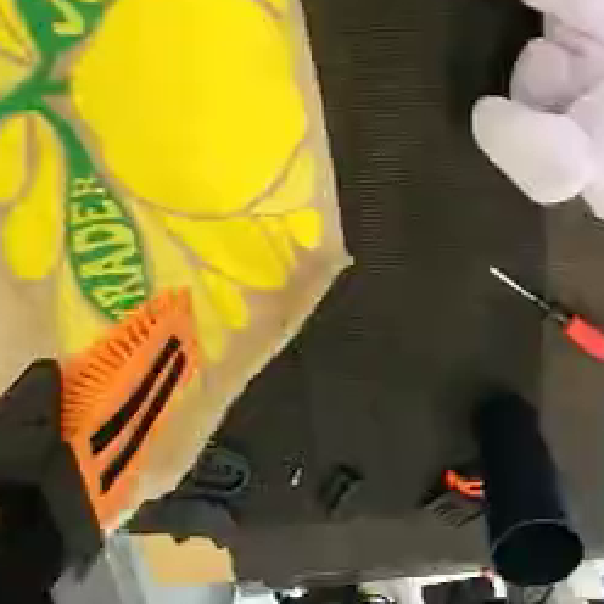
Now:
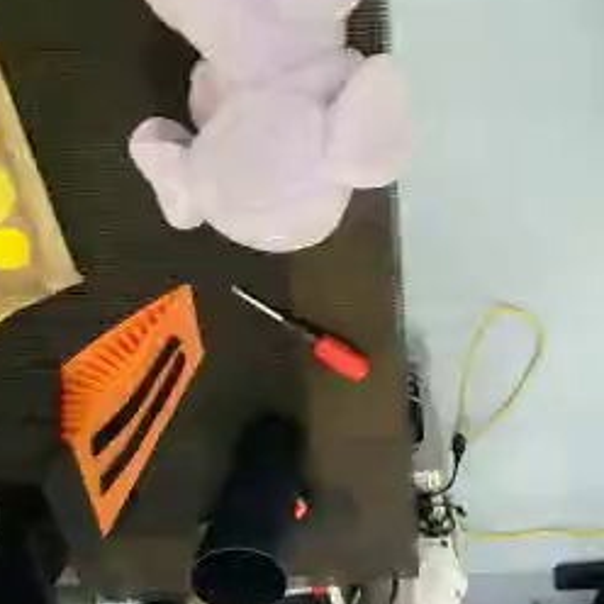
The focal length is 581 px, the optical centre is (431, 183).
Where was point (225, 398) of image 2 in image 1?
[465, 378]
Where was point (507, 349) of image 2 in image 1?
out of view
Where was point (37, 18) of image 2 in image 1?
[352, 0]
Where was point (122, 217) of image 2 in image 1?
[399, 199]
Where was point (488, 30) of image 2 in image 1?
out of view
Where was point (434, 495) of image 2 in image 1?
hidden
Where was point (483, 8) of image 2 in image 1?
out of view
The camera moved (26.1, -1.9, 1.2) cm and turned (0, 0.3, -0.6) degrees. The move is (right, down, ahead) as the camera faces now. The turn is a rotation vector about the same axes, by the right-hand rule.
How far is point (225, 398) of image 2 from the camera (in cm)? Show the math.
Match in image 1: (465, 378)
Lens distortion: small
Without the rotation = (465, 378) rotated by (0, -0.3, 0.6) degrees = (460, 378)
Parallax in x = 460 - 225 = 235 px
Pixels from centre = 460 - 431 = 29 px
Depth = (focal length * move right - pixels from centre * move ahead) / parallax = (581 * 26.1 - 29 * 1.2) / 235 = (15164.1 - 34.8) / 235 = 15129.3 / 235 = 64.4 cm
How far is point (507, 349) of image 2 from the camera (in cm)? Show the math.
Match in image 1: out of view, so can't triangulate
Depth by eye ≈ 141.0 cm
